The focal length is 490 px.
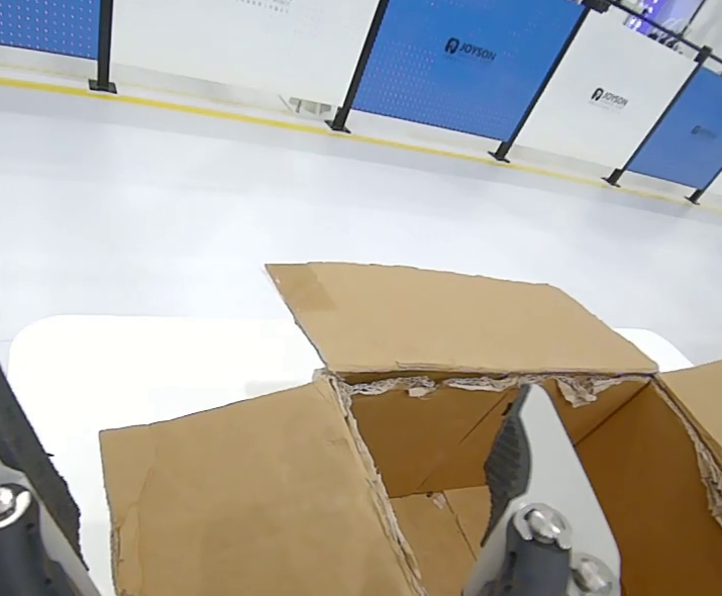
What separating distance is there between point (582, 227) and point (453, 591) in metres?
3.613

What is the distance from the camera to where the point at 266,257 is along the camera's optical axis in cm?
184.6

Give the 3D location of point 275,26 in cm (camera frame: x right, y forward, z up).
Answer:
(-47.0, 277.1, 147.2)

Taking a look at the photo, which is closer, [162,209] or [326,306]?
[326,306]

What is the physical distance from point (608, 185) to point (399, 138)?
2.366 meters

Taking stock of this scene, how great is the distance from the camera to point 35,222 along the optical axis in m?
1.477

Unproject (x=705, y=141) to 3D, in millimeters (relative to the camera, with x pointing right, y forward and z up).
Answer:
(3283, 5295, 1480)

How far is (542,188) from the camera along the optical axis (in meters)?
3.981

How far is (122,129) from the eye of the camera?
2.208 meters

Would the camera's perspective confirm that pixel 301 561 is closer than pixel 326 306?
Yes

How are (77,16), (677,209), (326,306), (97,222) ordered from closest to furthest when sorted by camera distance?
1. (326,306)
2. (97,222)
3. (77,16)
4. (677,209)

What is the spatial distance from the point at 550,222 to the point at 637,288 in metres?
0.660

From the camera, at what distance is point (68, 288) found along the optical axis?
1314 millimetres

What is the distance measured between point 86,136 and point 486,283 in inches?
85.93

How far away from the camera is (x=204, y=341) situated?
1.493ft

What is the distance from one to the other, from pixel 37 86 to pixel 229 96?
106.2cm

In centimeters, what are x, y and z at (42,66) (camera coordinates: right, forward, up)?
(-156.9, 229.5, 117.4)

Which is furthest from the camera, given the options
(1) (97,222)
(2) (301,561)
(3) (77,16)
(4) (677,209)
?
(4) (677,209)

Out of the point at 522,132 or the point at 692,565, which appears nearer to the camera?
the point at 692,565

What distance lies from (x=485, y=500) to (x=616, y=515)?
4.13 inches

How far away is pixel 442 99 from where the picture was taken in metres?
3.616

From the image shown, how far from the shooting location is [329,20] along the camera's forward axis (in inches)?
114.53

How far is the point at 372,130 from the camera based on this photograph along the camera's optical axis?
3528 millimetres
